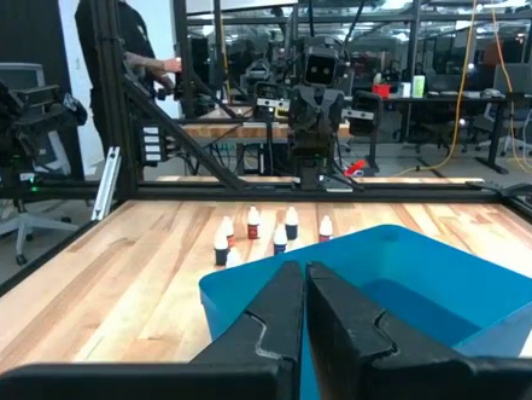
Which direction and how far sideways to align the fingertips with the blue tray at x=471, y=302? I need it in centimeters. Right 18.8 cm
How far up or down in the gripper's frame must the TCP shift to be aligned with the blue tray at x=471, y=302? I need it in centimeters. Down 16.2 cm
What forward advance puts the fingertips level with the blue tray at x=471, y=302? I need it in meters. 0.241 m
